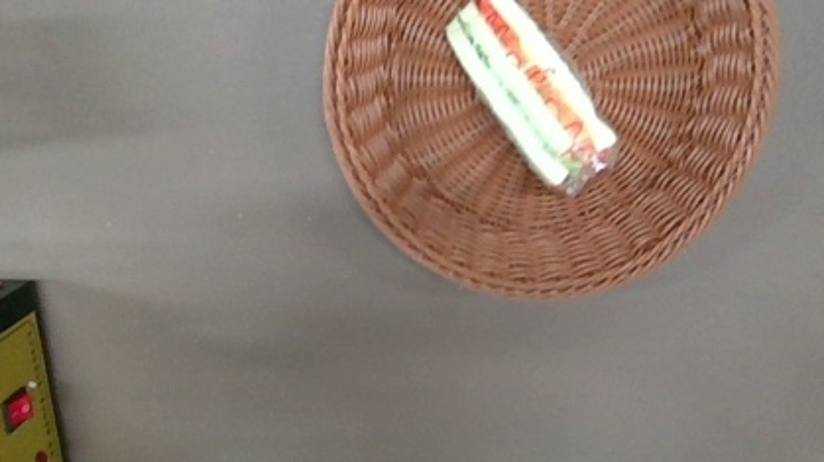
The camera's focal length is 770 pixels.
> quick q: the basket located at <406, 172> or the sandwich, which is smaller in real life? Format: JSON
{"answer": "sandwich"}
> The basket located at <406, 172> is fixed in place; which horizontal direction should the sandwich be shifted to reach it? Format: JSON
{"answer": "left"}
